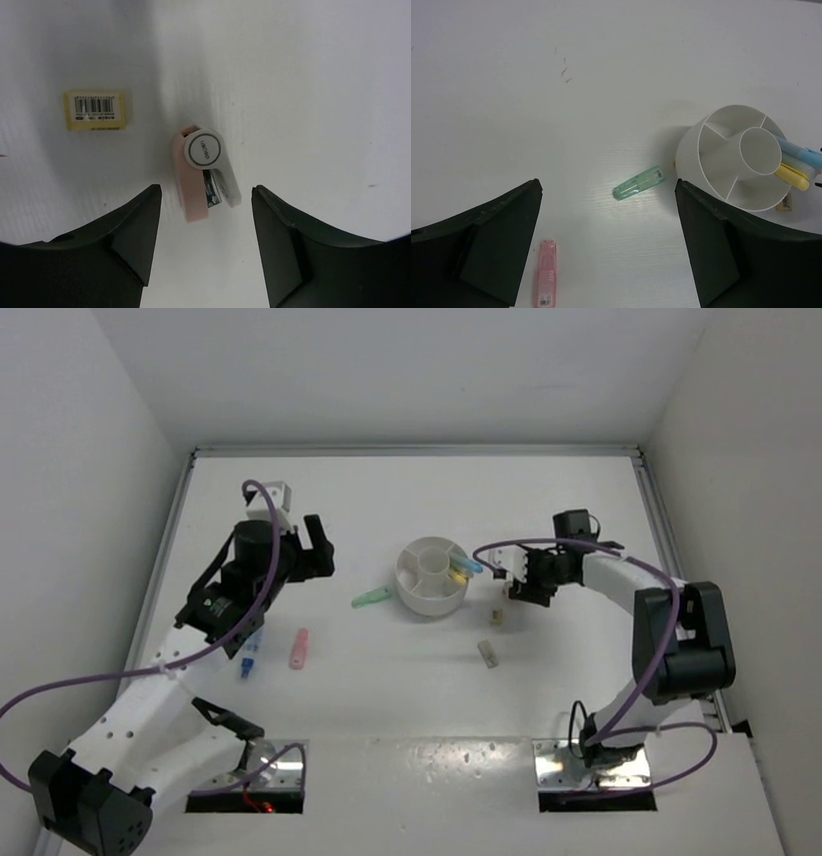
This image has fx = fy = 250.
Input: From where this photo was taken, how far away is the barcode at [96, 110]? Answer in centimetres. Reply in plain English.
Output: From the viewpoint of this photo, the barcode at [96, 110] is 14.5 centimeters away.
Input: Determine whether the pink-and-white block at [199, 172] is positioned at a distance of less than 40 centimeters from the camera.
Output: Yes.
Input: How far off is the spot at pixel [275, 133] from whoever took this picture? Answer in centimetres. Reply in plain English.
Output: In this image, the depth of the spot at pixel [275, 133] is roughly 19.8 centimeters.
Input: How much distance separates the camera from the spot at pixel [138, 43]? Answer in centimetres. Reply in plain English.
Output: The spot at pixel [138, 43] sits 15.4 centimeters from the camera.
